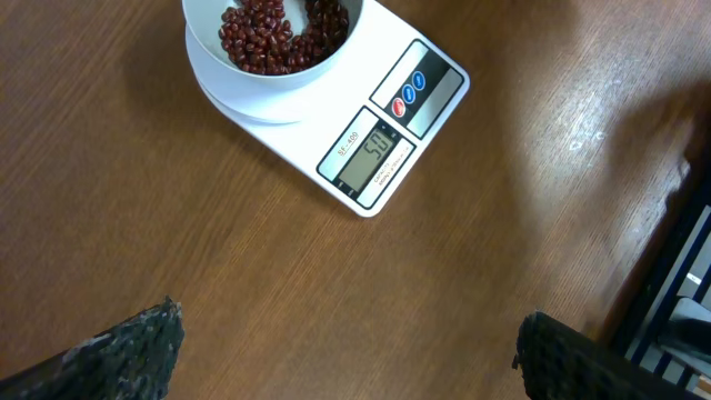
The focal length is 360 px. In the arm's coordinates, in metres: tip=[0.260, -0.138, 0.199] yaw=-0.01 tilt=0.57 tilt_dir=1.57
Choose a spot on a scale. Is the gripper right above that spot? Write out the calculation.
Scale: pixel (351, 126)
Where the gripper would land: (354, 269)
Gap right in the image ≈ -0.004 m
Gap up in the image ≈ 0.117 m
Image right, in the arm's axes = (cos(yaw), sin(yaw)) = (cos(-0.01), sin(-0.01)) = (1.000, -0.010)
Image up, in the arm's axes = (-sin(yaw), cos(yaw)) = (0.010, 1.000)
Move = gap right × image right + gap up × image up = -0.004 × (1.000, -0.010) + 0.117 × (0.010, 1.000) = (-0.003, 0.117) m
Target = tip + move = (0.260, -0.138) + (-0.003, 0.117) = (0.257, -0.021) m
Length of the move = √((-0.003)² + 0.117²) = 0.117 m
Lined up (within 0.02 m)? 0.117 ≥ 0.02, so no
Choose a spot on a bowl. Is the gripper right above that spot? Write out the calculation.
Bowl: pixel (206, 22)
Where the gripper would land: (354, 269)
Gap right in the image ≈ -0.107 m
Gap up in the image ≈ 0.175 m
Image right, in the arm's axes = (cos(yaw), sin(yaw)) = (cos(-0.01), sin(-0.01)) = (1.000, -0.010)
Image up, in the arm's axes = (-sin(yaw), cos(yaw)) = (0.010, 1.000)
Move = gap right × image right + gap up × image up = -0.107 × (1.000, -0.010) + 0.175 × (0.010, 1.000) = (-0.105, 0.176) m
Target = tip + move = (0.260, -0.138) + (-0.105, 0.176) = (0.155, 0.038) m
Length of the move = √((-0.105)² + 0.176²) = 0.205 m
Lined up (within 0.02 m)? 0.205 ≥ 0.02, so no
